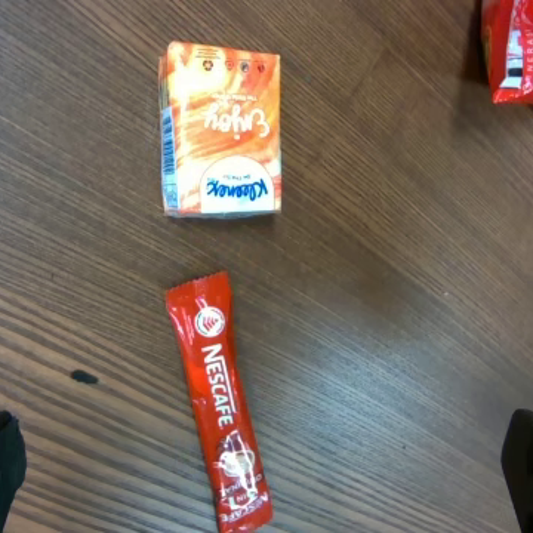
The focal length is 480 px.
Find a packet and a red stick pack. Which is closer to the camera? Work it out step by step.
Packet: at (219, 82), depth ≈ 21.1 cm
Red stick pack: at (199, 301), depth ≈ 23.9 cm
Comparison: 21.1 < 23.9
Closer: packet
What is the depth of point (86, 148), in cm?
21.7
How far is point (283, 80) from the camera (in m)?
0.253
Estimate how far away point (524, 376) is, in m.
0.372
